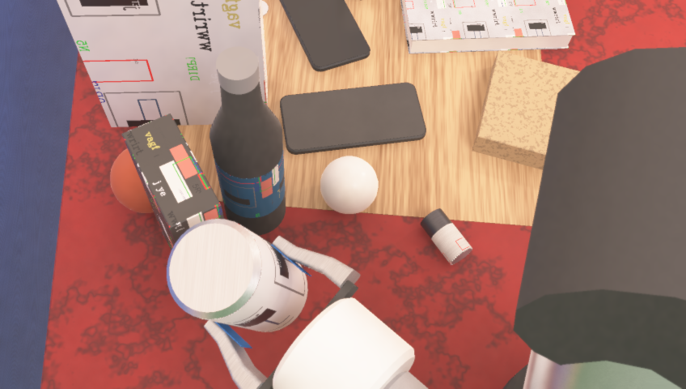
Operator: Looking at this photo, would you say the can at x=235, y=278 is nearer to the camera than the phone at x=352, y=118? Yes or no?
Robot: Yes.
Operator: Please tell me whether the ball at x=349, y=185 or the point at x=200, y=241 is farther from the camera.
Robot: ball at x=349, y=185
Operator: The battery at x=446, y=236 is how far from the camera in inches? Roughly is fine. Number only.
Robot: 27
